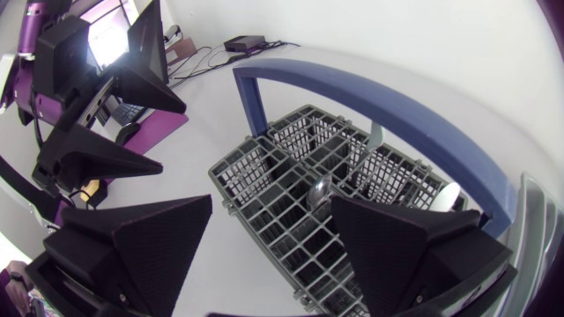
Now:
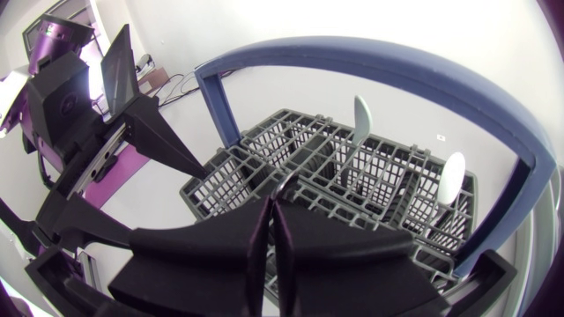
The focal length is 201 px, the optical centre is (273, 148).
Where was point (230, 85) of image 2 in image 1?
hidden
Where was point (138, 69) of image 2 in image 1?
[166, 39]
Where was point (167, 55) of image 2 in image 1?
[196, 27]
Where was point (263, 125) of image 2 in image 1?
[289, 118]
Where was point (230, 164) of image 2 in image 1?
[256, 152]
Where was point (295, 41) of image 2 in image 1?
[327, 77]
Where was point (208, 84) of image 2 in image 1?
[245, 82]
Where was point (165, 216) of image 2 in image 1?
[185, 187]
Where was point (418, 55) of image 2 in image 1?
[420, 118]
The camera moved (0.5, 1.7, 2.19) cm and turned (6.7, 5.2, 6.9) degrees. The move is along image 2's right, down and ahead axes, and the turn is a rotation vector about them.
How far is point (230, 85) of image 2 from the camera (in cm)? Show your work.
Match in image 1: hidden, so can't triangulate
Depth ~ 72.5 cm
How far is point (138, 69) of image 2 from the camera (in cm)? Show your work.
Match in image 1: (166, 39)
Lens distortion: too large to triangulate
Depth ~ 85.3 cm
